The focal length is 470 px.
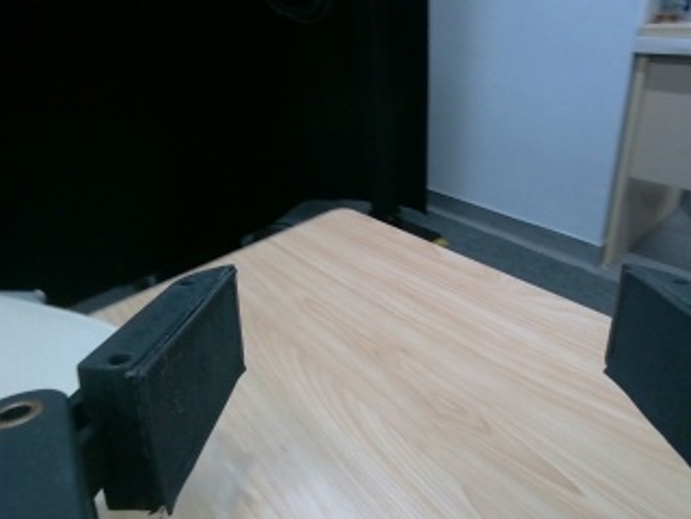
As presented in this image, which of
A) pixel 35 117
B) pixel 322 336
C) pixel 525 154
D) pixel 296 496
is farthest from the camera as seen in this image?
pixel 525 154

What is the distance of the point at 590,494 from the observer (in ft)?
0.953

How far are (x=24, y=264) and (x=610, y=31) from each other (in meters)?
1.626

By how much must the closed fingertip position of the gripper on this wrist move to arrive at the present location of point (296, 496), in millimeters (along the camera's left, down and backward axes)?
(51, 156, -214)

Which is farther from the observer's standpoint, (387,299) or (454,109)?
(454,109)

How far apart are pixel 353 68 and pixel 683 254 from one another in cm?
127.3

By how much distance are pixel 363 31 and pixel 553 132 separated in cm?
67.6

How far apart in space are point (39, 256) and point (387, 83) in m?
1.096

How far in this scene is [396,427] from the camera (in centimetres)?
36.0

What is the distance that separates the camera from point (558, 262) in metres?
1.546

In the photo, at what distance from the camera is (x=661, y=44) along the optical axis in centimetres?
110.4

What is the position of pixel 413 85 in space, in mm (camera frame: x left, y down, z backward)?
(-220, -557, -1489)

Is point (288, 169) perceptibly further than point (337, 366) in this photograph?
Yes

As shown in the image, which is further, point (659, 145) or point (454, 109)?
point (454, 109)

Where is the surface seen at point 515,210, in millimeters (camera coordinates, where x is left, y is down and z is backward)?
(-625, -179, -1680)

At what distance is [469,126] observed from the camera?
1.676 m

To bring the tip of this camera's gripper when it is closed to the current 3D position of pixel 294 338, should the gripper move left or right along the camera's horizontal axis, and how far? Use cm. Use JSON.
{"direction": "left", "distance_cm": 6.8}

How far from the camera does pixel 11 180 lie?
3.773ft

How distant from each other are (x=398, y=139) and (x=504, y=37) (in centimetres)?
45.4

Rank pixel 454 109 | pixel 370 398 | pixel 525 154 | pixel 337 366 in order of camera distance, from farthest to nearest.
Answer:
pixel 454 109
pixel 525 154
pixel 337 366
pixel 370 398

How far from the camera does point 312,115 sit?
1.565 metres

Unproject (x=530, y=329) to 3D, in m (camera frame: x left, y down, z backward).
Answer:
(-0.175, 0.067, -0.431)

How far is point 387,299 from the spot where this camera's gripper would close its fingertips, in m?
0.397

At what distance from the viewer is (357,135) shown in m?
1.691

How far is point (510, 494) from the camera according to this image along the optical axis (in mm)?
300

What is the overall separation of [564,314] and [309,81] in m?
1.283

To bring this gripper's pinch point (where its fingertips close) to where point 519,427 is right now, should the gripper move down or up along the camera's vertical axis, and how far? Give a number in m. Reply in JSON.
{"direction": "down", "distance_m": 0.119}
